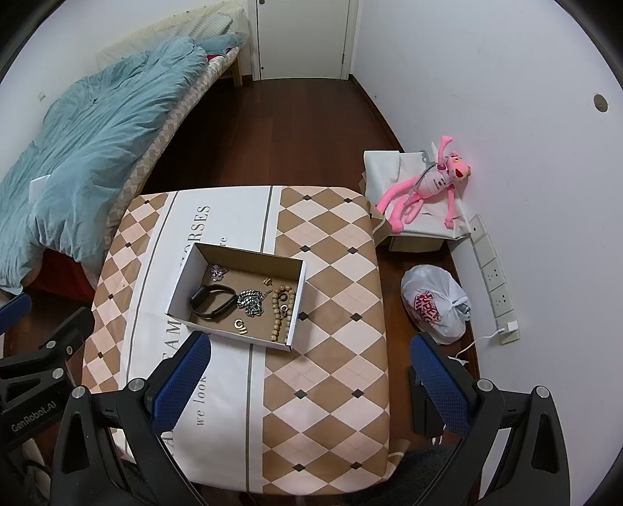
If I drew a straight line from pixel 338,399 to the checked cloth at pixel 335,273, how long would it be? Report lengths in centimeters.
Around 20.3 centimeters, point to point.
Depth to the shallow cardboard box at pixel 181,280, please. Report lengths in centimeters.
31.6 centimeters from the camera.
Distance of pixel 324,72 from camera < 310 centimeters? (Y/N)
Y.
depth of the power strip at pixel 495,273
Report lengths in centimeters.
I'd estimate 60.0 centimeters.
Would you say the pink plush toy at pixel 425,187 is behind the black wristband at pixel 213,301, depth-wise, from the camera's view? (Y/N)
Y.
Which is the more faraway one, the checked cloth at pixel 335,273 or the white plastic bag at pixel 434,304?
I think the white plastic bag.
